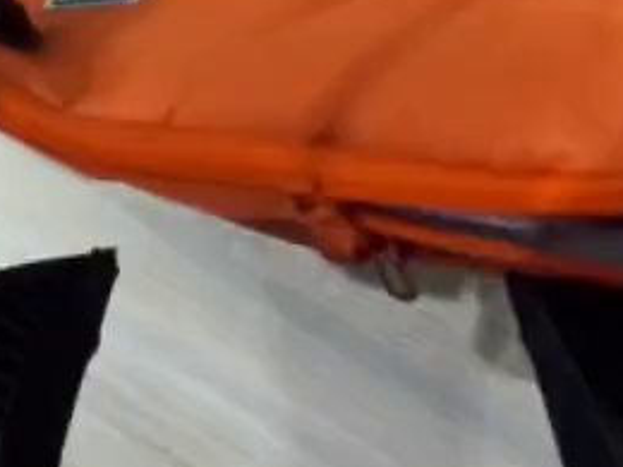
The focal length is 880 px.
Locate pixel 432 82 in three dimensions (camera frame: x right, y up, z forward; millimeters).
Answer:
(22, 27, 156)

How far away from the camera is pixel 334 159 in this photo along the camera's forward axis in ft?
0.485

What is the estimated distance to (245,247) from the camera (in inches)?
11.96

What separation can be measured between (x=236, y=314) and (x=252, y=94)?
0.518 feet

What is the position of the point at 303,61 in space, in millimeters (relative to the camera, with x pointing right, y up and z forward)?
(-2, 34, 173)

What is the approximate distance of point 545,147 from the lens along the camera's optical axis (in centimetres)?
16.0

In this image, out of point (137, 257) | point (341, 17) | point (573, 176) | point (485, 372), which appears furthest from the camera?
point (137, 257)

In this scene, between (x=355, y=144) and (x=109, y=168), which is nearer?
(x=355, y=144)

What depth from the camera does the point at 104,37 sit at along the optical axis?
0.721 feet

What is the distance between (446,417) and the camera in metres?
0.290

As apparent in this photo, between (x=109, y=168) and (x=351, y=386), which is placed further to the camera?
(x=351, y=386)

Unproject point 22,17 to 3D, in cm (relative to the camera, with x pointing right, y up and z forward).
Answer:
(-7.4, 5.6, 22.3)

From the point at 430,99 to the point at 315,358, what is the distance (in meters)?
0.169

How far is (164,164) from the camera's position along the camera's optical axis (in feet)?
0.556

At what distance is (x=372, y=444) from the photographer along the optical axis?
0.308 metres

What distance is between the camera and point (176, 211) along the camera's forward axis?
31.3 cm

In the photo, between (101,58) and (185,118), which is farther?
(101,58)

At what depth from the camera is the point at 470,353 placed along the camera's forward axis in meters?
0.278

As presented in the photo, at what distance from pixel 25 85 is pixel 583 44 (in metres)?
0.121

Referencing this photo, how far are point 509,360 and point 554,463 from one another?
0.036 m

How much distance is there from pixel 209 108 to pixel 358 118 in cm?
3.3

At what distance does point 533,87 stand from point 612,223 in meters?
0.034

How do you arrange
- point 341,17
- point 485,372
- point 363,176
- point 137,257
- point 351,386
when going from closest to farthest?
1. point 363,176
2. point 341,17
3. point 485,372
4. point 351,386
5. point 137,257
